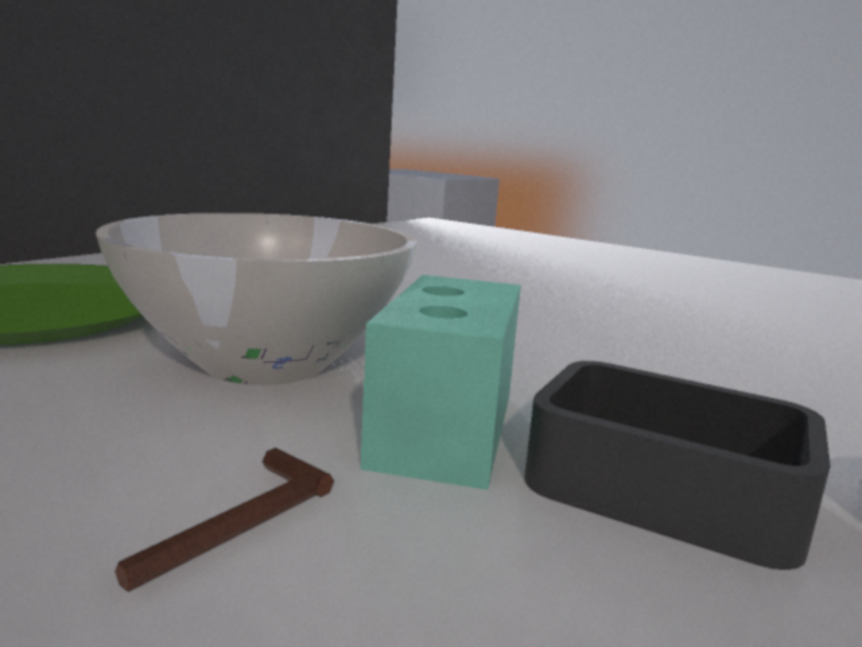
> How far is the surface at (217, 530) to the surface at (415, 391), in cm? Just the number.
7.5
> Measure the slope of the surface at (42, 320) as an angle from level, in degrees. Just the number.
0
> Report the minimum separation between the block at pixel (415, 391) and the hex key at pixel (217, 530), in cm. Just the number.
1.7
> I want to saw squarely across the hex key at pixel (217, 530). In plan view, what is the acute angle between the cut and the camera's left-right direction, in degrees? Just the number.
36
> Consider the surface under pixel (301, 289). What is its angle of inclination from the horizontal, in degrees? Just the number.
70
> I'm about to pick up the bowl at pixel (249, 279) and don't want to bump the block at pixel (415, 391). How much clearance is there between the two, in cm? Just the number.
0.8
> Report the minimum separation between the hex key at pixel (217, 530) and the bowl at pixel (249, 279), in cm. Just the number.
5.6
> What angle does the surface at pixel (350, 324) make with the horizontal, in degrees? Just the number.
56
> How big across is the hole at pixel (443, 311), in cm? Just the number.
1.8
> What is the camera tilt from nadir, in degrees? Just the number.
74
